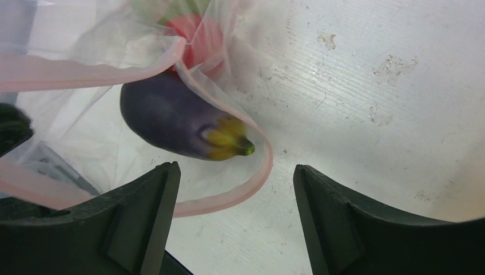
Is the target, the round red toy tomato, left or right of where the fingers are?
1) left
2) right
1) left
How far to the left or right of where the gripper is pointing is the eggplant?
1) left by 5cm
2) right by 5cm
1) left by 5cm
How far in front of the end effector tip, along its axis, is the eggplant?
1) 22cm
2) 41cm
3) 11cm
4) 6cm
4) 6cm
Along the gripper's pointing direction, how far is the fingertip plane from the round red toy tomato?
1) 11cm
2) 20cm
2) 20cm
